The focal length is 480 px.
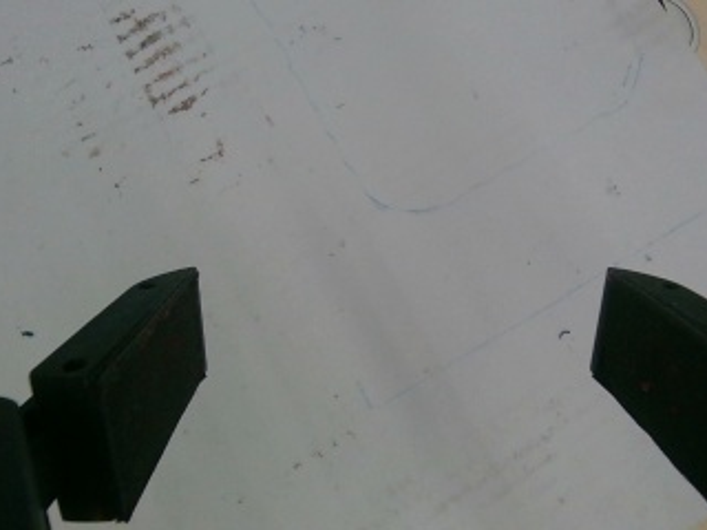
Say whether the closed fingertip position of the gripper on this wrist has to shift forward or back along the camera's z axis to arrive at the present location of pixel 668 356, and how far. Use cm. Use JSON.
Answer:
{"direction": "back", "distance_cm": 3.5}

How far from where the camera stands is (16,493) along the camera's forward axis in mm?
49

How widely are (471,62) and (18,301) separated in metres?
0.273

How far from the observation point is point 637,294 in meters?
0.084

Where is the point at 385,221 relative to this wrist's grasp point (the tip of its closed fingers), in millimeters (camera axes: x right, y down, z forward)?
(8, -29, 141)

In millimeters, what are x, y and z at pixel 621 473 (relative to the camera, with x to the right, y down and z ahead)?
(132, 103, 235)

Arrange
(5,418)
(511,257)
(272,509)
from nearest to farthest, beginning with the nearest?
(5,418) < (272,509) < (511,257)

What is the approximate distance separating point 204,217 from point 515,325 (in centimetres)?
17.1

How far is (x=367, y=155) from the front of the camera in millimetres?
259

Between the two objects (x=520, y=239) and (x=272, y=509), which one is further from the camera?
(x=520, y=239)

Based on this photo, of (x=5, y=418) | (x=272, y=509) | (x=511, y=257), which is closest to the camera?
(x=5, y=418)

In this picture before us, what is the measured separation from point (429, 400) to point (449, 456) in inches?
1.10

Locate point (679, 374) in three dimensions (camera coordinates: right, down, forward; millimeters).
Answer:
(52, 17, 76)

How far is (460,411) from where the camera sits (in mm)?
239

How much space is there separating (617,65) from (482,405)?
204mm

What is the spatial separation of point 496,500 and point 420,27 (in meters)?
0.254

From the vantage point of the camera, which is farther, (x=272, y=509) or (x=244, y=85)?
(x=244, y=85)

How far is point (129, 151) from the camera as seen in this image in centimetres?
25.7

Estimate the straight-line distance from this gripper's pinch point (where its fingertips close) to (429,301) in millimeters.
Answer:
139

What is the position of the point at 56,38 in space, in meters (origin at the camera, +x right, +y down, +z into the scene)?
(-0.167, -0.127, 0.267)

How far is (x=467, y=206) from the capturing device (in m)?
0.255

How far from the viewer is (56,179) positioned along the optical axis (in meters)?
0.255

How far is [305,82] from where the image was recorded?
0.868 feet

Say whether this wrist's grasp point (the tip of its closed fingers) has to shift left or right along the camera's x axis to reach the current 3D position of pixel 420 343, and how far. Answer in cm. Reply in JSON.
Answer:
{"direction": "right", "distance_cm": 2.5}

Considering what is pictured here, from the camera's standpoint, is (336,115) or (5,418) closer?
(5,418)

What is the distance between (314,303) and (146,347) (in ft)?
0.565

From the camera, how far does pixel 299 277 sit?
24.8 centimetres
